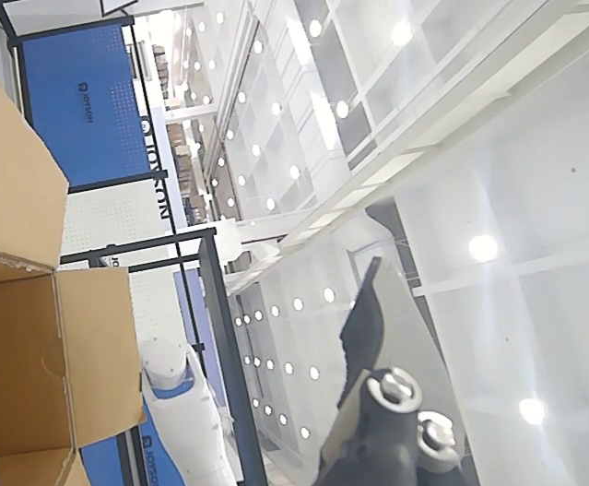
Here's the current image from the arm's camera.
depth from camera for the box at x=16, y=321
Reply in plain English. I'd say 1.6 feet.
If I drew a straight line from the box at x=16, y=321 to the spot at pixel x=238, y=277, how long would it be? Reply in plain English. My estimate is 19.2 feet.
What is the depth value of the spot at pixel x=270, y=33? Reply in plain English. 18.6 feet from the camera.
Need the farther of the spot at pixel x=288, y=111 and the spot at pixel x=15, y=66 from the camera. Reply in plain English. The farther one is the spot at pixel x=288, y=111.
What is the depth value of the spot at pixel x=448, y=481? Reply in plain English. It's about 0.3 feet away.
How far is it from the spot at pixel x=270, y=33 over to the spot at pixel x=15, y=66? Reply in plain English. approx 11.1 feet
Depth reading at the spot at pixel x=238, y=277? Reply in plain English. Its depth is about 20.7 feet.
